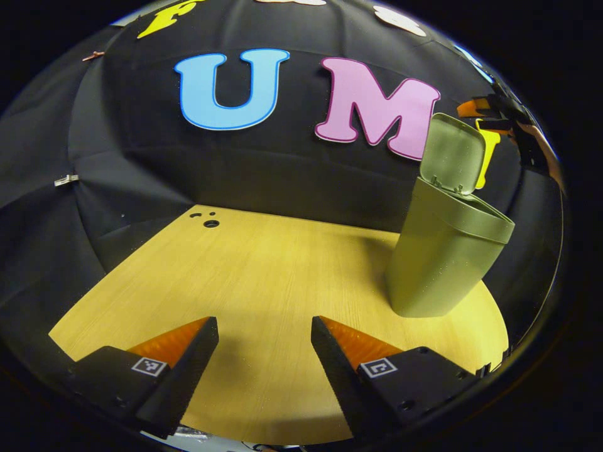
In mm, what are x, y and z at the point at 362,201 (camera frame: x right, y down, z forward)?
(206, -91, 646)

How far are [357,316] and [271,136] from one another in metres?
0.550

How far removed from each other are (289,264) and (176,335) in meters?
0.410

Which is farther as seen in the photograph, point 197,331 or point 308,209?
point 308,209

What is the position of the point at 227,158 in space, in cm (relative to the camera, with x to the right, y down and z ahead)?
(-21.6, -23.8, 55.2)

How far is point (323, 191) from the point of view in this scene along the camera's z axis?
0.628 metres

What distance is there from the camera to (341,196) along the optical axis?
637 mm

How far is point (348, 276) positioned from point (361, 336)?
385 mm

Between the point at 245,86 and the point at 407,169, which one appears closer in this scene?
the point at 245,86

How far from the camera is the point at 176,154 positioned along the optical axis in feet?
1.729

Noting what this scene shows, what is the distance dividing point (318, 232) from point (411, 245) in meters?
0.343

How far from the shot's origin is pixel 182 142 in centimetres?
50.1

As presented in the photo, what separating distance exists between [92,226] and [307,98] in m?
0.883

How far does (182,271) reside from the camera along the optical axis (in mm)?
399

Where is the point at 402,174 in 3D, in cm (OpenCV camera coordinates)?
(32.4, -18.2, 55.8)

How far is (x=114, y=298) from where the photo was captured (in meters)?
0.258

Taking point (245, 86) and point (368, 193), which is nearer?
point (245, 86)

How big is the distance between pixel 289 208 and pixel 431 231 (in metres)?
0.464

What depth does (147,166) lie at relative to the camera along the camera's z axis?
0.540 meters

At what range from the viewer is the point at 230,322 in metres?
0.306

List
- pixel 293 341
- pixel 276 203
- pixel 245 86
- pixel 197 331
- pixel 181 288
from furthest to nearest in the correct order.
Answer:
pixel 276 203, pixel 245 86, pixel 181 288, pixel 293 341, pixel 197 331

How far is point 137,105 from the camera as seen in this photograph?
380mm

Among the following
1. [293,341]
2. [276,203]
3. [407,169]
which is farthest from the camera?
[276,203]
